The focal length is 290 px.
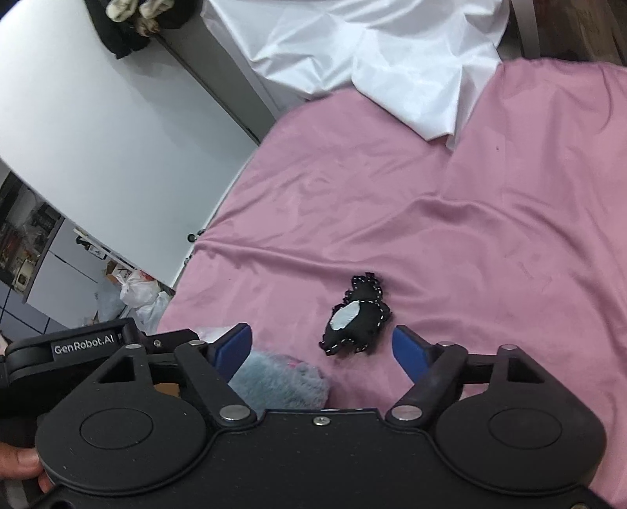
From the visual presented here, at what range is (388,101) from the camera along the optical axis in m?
0.33

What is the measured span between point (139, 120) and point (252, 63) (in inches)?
35.84

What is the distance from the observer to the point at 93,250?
1192 mm

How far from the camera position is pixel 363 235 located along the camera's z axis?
0.850 ft

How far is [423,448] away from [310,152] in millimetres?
393

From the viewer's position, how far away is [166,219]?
1.22 meters

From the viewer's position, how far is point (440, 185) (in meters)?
0.23

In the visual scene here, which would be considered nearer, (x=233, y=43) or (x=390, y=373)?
(x=390, y=373)

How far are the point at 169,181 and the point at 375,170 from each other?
1211 mm

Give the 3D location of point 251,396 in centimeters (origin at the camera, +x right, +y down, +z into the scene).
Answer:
(-4.2, 8.3, 16.0)

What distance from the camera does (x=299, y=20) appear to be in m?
0.47

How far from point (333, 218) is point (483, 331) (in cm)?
18.6

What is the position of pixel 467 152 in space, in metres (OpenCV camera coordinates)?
(0.133, -0.097, 0.231)

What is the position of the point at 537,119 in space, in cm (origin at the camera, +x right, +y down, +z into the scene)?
(20.8, -13.4, 19.9)

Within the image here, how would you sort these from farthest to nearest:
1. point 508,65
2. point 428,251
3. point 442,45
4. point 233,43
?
point 233,43, point 442,45, point 508,65, point 428,251

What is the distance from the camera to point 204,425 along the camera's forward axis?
50 mm

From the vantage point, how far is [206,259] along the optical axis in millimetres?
405

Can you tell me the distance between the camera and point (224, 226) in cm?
41.6

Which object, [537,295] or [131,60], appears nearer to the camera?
[537,295]

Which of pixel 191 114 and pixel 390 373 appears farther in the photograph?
pixel 191 114

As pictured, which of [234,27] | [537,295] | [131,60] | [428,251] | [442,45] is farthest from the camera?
[131,60]

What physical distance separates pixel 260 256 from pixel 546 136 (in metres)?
0.32

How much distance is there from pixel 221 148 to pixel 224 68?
43.2cm
